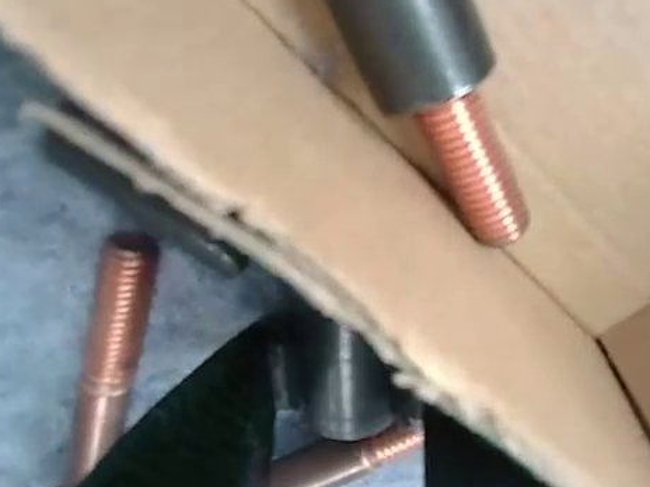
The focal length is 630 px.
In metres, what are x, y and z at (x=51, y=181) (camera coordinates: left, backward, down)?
(0.044, -0.106, -0.010)

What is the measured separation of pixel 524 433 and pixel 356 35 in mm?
47

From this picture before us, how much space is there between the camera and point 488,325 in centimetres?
7.4

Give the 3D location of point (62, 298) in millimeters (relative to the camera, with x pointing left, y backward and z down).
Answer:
(46, -118, 10)

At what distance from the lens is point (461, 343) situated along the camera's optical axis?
6.4 cm

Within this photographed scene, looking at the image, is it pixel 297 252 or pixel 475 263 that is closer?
pixel 297 252

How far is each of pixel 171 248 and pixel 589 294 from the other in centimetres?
7.2

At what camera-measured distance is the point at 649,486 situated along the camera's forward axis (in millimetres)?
81

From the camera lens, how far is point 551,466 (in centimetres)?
6.3

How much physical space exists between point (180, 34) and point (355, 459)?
9.1cm

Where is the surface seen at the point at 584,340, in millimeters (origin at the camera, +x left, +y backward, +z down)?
(-43, -104, 16)

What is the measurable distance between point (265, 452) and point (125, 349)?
0.030 metres

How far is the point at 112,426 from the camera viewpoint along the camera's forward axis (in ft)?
0.391

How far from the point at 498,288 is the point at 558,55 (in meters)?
0.034

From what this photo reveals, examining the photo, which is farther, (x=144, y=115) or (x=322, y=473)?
(x=322, y=473)

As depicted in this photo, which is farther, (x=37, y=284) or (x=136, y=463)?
(x=37, y=284)

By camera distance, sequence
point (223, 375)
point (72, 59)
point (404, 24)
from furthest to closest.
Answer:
point (223, 375) → point (404, 24) → point (72, 59)

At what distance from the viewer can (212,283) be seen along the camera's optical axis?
11.3cm

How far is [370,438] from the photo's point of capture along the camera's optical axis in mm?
125

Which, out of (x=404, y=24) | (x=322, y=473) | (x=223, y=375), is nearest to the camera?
(x=404, y=24)

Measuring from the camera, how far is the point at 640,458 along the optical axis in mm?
86

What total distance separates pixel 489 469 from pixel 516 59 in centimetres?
5.6

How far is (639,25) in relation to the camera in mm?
82
